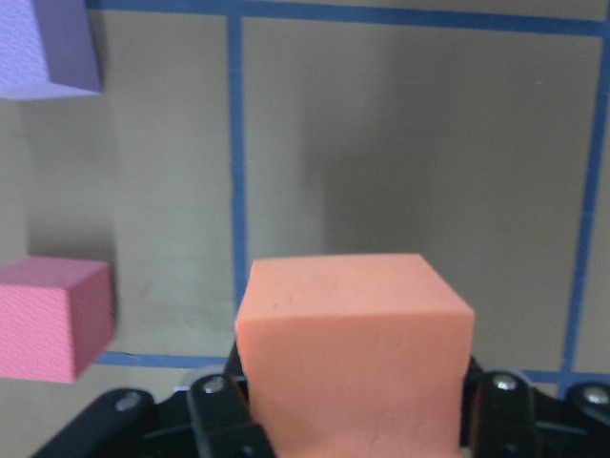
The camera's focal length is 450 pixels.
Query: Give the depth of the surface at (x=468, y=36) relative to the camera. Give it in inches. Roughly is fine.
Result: roughly 11 in
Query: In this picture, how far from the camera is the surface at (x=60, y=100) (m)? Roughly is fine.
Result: roughly 0.30 m
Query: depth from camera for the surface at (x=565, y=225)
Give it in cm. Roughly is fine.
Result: roughly 31 cm
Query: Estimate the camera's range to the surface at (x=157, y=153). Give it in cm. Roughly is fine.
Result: roughly 31 cm
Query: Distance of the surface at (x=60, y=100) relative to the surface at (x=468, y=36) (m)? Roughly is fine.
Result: roughly 0.27 m
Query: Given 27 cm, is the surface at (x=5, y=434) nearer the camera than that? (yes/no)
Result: no
